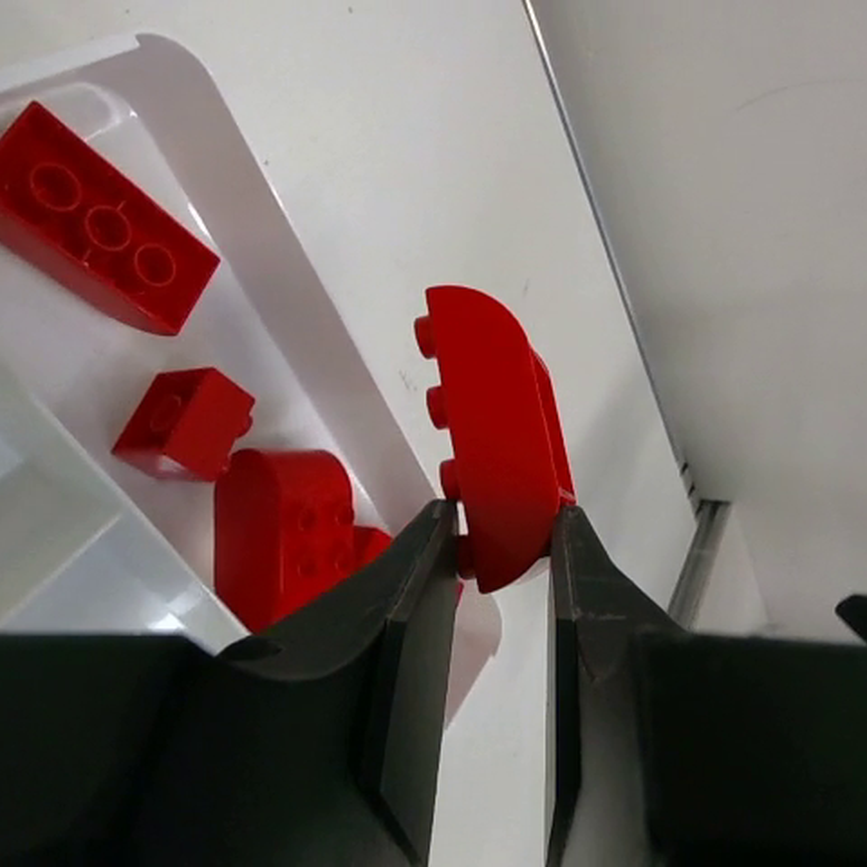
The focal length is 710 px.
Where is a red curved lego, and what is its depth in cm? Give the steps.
Position in the image: (44, 194)
Edge pixels: (52, 277), (133, 182)
Apparent size = √((133 − 52)² + (277 − 182)²) = 125 px
True size ≈ 3.6 cm
Depth = focal length × true size ÷ apparent size = 710 × 3.6 ÷ 125 = 20.4 cm
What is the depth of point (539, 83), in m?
0.446
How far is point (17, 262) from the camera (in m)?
0.198
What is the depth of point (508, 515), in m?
0.137
